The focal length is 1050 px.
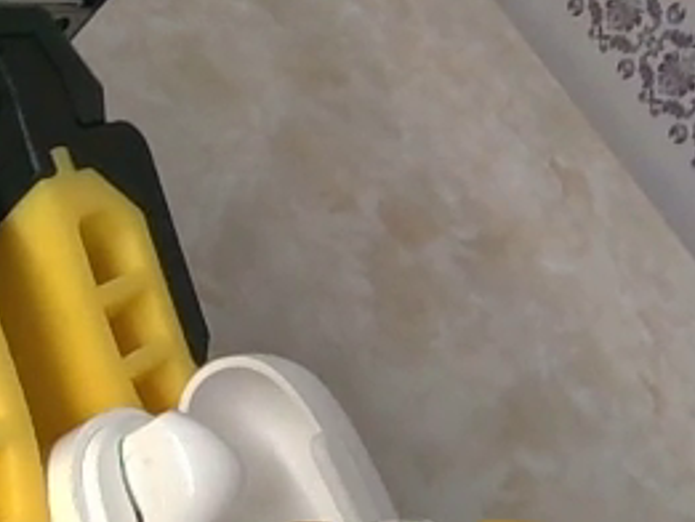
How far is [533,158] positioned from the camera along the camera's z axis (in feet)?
2.279

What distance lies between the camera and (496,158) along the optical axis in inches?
26.74

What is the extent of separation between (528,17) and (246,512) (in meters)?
0.689

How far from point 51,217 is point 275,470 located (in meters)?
0.045

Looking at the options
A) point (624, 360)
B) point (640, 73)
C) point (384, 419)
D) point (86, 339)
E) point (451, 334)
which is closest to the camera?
point (86, 339)

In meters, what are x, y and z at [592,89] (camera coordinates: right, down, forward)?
(0.178, -0.125, 0.746)

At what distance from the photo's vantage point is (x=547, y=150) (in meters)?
0.703

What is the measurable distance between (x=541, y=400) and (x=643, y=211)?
0.194 meters

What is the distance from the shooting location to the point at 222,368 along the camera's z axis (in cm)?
14.1

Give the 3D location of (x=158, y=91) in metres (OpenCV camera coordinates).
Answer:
(-0.106, -0.095, 0.591)

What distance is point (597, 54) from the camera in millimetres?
739

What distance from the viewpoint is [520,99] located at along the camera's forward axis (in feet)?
2.375

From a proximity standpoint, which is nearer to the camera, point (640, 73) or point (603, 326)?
point (603, 326)

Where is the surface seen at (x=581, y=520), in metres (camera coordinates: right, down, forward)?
(0.123, 0.135, 0.550)

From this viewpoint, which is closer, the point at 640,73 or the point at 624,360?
the point at 624,360

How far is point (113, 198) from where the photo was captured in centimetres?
15.4

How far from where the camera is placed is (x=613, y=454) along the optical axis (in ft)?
1.911

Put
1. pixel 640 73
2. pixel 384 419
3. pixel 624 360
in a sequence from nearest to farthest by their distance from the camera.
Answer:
pixel 384 419
pixel 624 360
pixel 640 73

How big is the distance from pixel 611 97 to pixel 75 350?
0.650 meters

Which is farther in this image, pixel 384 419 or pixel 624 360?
pixel 624 360

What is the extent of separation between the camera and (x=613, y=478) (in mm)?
574

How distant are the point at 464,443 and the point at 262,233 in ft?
0.504

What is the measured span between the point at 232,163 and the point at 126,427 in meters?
0.458
